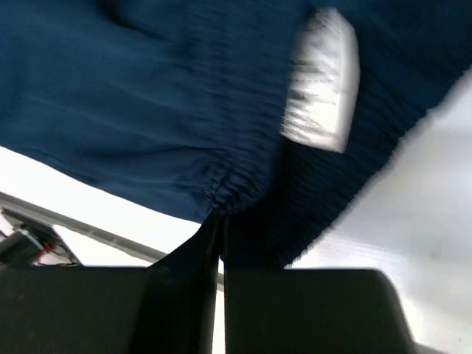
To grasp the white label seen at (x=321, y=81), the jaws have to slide right.
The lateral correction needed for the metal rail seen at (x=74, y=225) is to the left.
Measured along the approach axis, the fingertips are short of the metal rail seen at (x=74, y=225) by 0.13m.
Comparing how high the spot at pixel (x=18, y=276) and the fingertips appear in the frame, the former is lower.
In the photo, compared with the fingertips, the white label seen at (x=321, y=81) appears higher.
